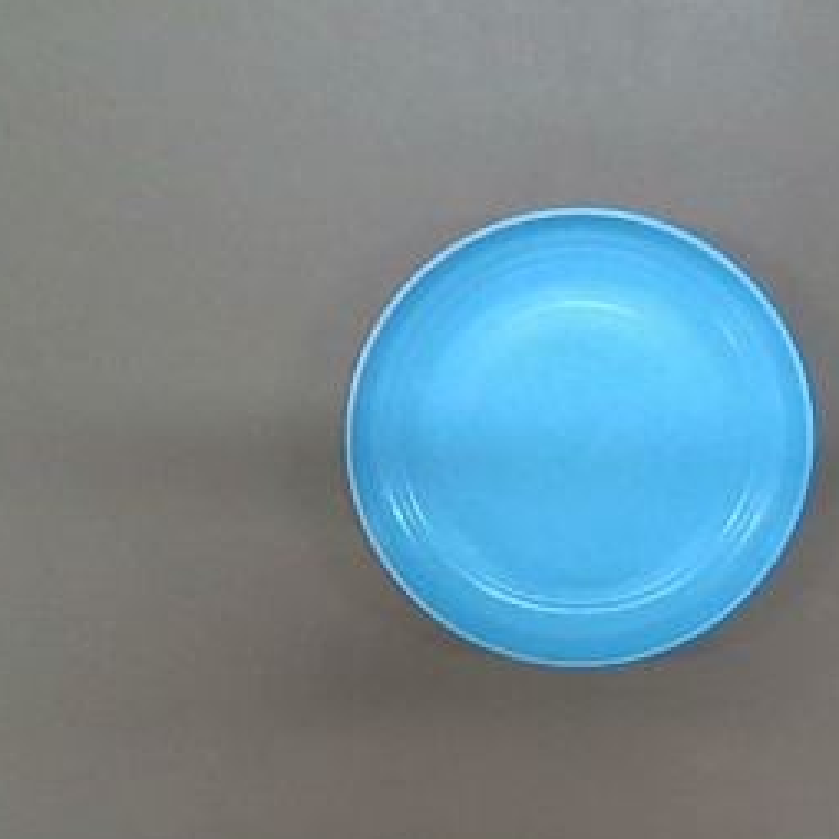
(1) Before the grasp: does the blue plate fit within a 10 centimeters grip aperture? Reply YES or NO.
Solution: NO.
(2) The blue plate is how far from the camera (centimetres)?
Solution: 56.0
